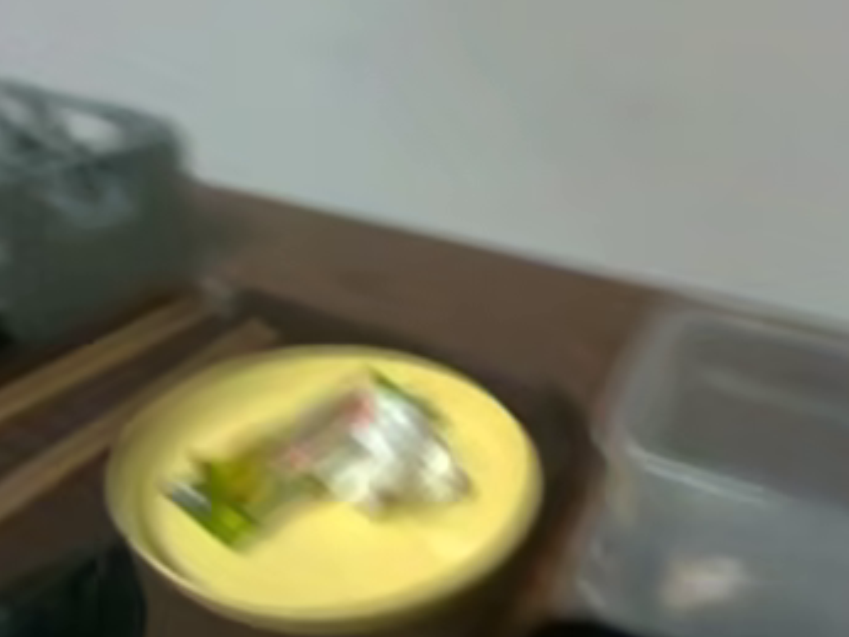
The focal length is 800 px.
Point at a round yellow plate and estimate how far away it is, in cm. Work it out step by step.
Position in the image: (343, 571)
Edge pixels: (107, 489), (540, 489)
Size in the image = 540 - 107 = 433 px
Physical size ≈ 19.1 cm
Distance = focal length · physical size / size in the image = 800 · 19.1 / 433 = 35.3 cm
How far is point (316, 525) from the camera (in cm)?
35.7
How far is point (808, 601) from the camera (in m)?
0.266
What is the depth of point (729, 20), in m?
0.547
